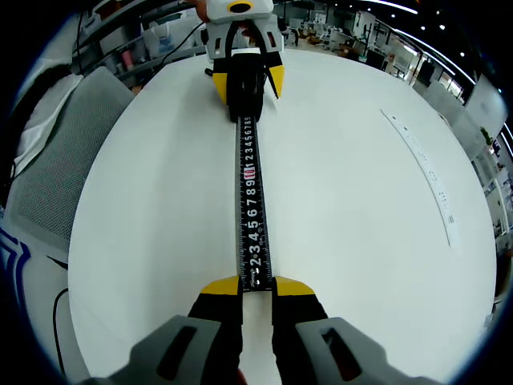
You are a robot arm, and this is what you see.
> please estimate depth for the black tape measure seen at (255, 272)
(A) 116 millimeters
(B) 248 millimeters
A
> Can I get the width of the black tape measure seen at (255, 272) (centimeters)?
2.2 centimeters.
